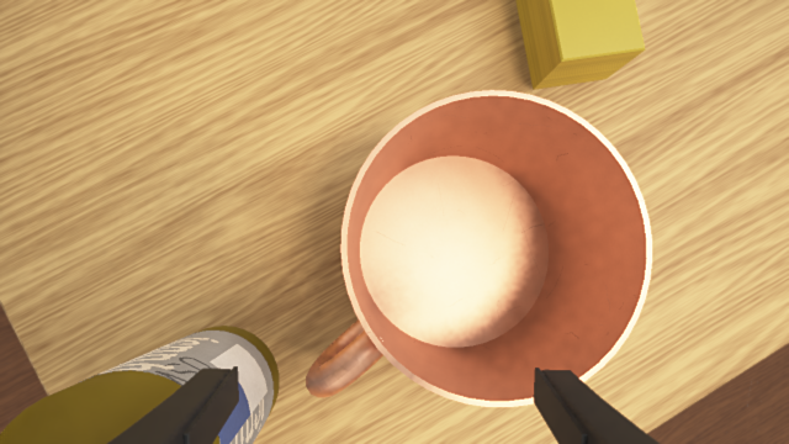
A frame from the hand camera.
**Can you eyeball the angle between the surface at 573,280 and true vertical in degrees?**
4 deg

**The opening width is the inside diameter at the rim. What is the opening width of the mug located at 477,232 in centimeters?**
9.0 cm

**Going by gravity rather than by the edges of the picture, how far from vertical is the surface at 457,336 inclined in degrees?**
90 deg

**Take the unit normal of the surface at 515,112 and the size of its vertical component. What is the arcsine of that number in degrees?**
1 deg

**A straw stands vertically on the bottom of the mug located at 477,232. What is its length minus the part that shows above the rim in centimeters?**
6.7 cm

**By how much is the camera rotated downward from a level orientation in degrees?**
84 deg

